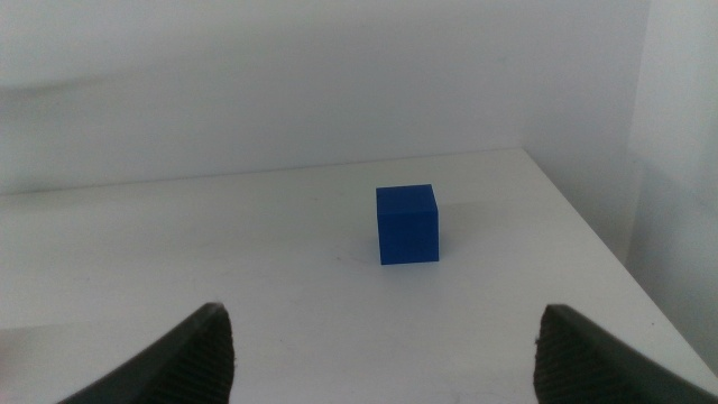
1. Is the gripper more to the left than the blue cube seen at column 407, row 211 is? Yes or no?
Yes
2. If we only count the gripper's forward direction, how far is the blue cube seen at column 407, row 211 from the fingertips?
Roughly 11.7 inches
